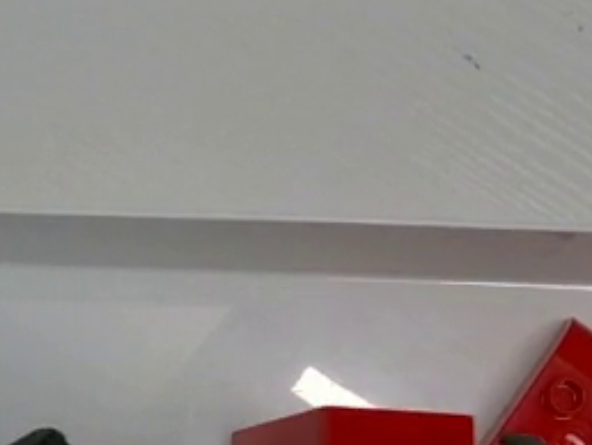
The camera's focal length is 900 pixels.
What's the as-the-crow-flies distance from the surface at x=189, y=418 to the surface at x=207, y=310?
29 millimeters
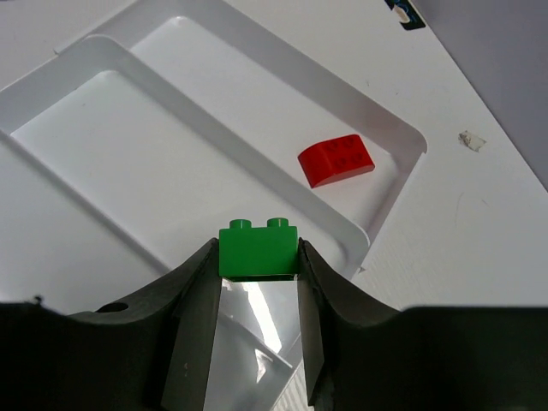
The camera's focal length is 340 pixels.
What's the as-the-crow-flies distance from the surface at x=0, y=166 to the surface at x=463, y=176?
394 millimeters
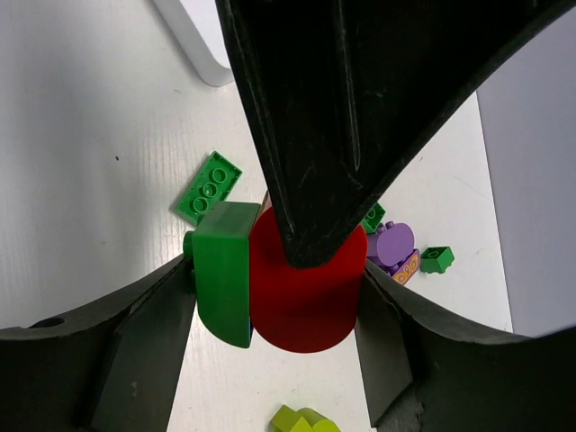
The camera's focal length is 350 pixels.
What's the as-the-crow-flies distance from the surface at x=126, y=275 to the surface at x=359, y=197?
234 millimeters
